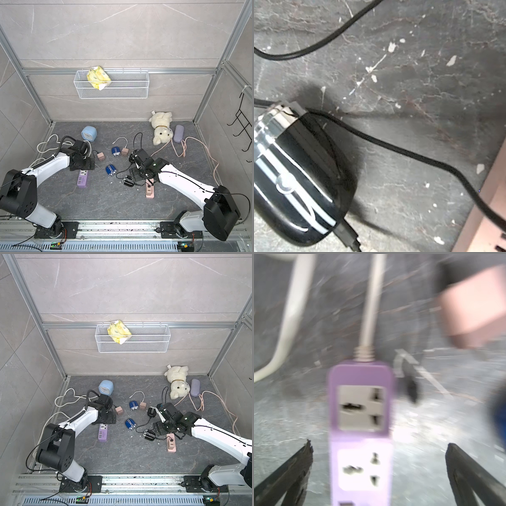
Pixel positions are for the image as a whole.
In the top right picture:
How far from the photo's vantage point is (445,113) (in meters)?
0.196

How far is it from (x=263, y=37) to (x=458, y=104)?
12.7 cm

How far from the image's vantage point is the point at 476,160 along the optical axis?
197mm

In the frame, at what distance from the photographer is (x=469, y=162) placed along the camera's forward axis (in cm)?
19.8

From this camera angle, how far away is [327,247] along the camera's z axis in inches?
8.16

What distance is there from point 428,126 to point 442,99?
0.059ft

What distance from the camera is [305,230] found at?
0.573 ft

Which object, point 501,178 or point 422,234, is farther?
point 422,234

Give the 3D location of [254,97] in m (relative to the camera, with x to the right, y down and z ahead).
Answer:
(-0.080, -0.018, 0.201)

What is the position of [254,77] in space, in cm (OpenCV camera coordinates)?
(-8.0, -2.9, 20.0)

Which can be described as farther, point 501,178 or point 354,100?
point 354,100

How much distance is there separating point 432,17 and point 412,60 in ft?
0.089

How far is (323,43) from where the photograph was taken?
0.546ft

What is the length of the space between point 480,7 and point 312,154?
127 mm

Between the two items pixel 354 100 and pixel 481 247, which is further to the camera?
pixel 354 100

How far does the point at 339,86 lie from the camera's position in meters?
0.198

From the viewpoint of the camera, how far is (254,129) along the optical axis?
0.574 feet
